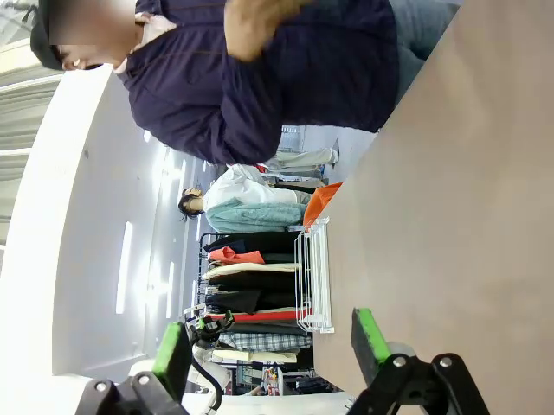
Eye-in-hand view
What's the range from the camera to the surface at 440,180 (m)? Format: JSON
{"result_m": 0.438}
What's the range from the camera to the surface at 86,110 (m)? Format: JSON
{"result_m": 2.172}
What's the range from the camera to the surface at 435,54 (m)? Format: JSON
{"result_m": 0.428}
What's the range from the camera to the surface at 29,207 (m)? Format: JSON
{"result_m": 1.840}
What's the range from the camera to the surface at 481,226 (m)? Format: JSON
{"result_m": 0.336}
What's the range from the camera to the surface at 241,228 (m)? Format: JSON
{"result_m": 2.127}
